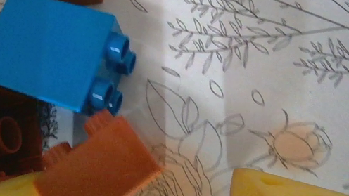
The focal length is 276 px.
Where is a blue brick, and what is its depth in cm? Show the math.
Location: (45, 51)
Opposite edges: (42, 100), (75, 4)
Apparent span = sqrt((75 - 42)^2 + (100 - 4)^2) = 102 px
Real span ≈ 3.2 cm
Distance from the camera = focal length * real span / apparent span = 276 * 3.2 / 102 = 8.7 cm
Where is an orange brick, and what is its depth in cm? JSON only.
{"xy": [98, 174], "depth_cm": 7.3}
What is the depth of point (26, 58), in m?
0.09
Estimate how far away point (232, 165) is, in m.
0.10
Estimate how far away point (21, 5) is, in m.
0.09
